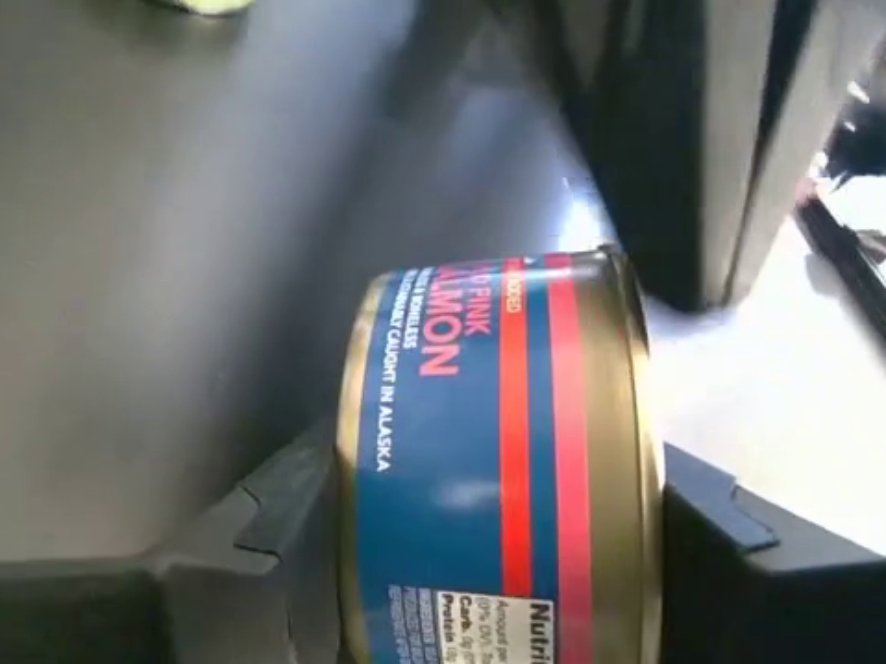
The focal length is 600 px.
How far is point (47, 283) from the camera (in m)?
0.144
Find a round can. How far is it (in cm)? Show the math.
Pixel: (498, 454)
Edge pixels: (339, 456), (659, 456)
Apparent size = 659 - 339 = 320 px
Real size ≈ 4.3 cm
Depth = focal length × real size / apparent size = 600 × 4.3 / 320 = 8.1 cm
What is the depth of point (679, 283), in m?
0.079
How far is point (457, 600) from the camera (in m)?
0.079
